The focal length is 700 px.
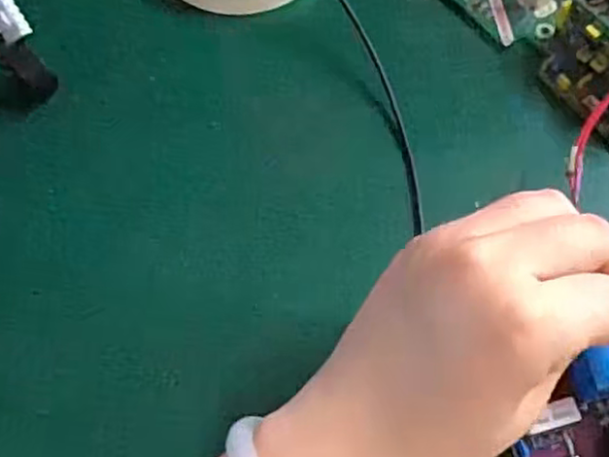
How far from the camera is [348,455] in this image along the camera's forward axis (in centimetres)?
22.1

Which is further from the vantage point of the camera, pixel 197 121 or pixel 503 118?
pixel 197 121

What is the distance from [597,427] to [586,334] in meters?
0.10

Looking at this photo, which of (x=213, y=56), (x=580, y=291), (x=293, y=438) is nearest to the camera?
(x=580, y=291)

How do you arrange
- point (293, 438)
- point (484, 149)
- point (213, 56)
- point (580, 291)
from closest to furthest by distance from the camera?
point (580, 291) → point (293, 438) → point (484, 149) → point (213, 56)

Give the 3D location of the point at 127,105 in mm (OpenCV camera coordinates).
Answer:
(-101, -71, 413)

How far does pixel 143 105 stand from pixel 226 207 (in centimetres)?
8.1

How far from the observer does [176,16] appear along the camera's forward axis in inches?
15.88

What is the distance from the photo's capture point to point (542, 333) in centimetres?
19.5

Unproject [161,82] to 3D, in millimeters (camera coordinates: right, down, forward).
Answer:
(-82, -85, 413)

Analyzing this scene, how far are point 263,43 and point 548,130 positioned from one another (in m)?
0.17

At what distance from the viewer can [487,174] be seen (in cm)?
34.5

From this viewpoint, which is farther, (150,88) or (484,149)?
(150,88)

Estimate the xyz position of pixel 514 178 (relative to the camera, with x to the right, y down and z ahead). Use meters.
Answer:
(0.104, -0.025, 0.340)

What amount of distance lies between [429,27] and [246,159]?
0.14 metres

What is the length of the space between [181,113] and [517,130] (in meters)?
0.20

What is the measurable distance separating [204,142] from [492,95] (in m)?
0.18

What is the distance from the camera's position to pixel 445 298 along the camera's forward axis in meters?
0.21

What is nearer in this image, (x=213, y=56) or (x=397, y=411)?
(x=397, y=411)

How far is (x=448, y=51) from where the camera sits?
0.38 metres

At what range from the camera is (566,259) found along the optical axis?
0.22m

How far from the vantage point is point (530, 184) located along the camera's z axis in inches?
13.21

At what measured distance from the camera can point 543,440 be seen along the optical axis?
0.927ft
